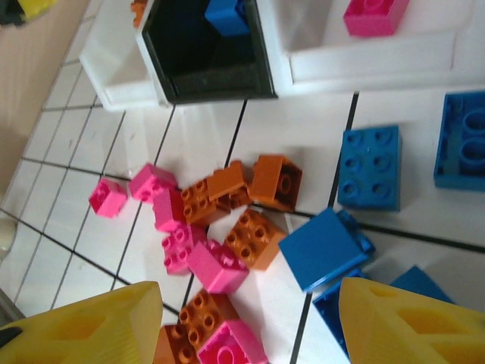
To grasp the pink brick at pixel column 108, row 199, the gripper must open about 1.4 inches.
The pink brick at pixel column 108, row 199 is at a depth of 12.3 inches.
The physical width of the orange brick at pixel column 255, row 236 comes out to 1.4 inches.
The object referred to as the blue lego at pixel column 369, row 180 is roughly 1.9 inches long.
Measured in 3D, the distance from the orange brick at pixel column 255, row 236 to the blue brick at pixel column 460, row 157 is 4.8 inches.
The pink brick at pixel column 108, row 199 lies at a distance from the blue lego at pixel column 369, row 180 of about 10.1 inches.
